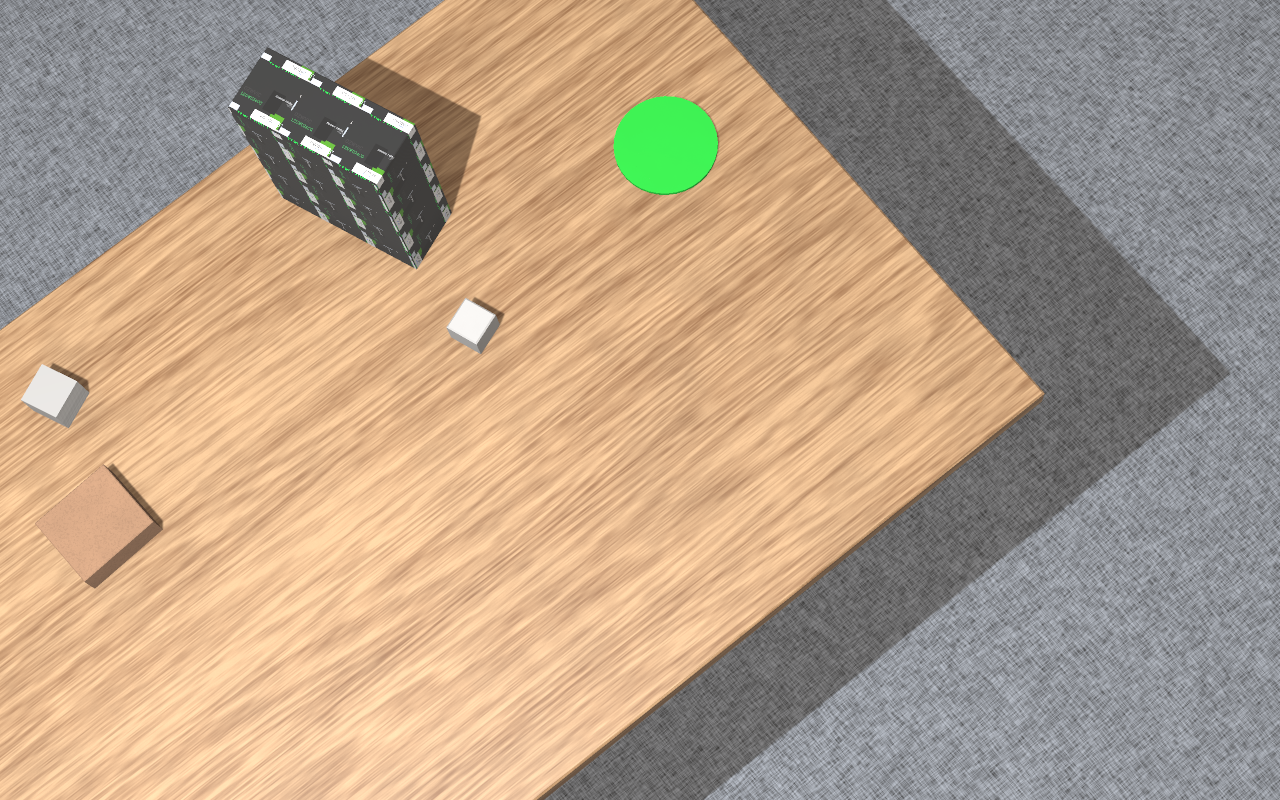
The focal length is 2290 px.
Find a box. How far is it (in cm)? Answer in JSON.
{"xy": [342, 157], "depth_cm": 190.1}
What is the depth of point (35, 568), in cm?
204.3
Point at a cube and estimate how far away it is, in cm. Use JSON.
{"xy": [473, 326], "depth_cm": 204.4}
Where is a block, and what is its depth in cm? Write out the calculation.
Position in the image: (55, 396)
Edges: (31, 382), (78, 409)
Apparent span = √((78 − 31)² + (409 − 382)²) = 54 px
True span ≈ 4.8 cm
Distance from the camera = focal length × true span / apparent span = 2290 × 4.8 / 54 = 203.6 cm
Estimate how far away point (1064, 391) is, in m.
2.98
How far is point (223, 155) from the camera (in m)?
3.15
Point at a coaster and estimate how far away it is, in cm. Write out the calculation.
Position in the image: (665, 145)
Edges: (614, 145), (717, 145)
Apparent span = 717 − 614 = 103 px
True span ≈ 9.5 cm
Distance from the camera = focal length × true span / apparent span = 2290 × 9.5 / 103 = 211.2 cm
